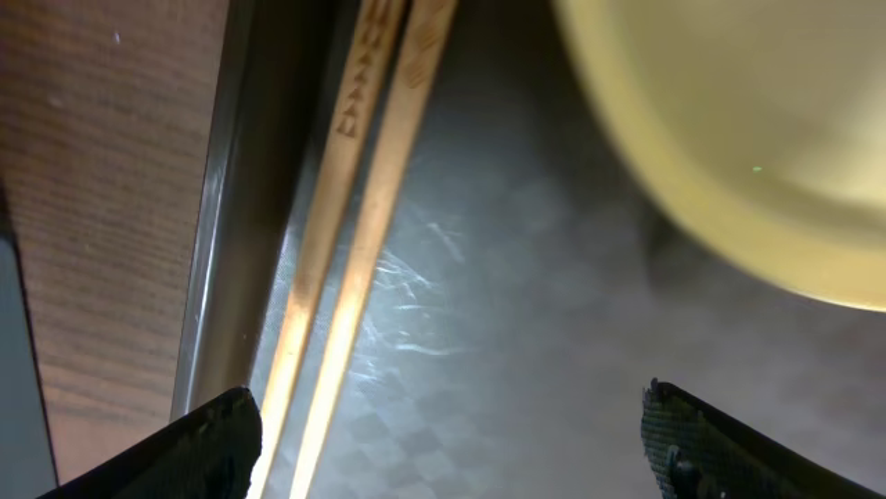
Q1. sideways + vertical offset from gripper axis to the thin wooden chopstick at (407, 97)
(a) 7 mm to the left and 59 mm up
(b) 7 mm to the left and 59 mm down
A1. (a) 7 mm to the left and 59 mm up

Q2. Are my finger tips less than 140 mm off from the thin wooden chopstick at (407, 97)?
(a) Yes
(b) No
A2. (a) Yes

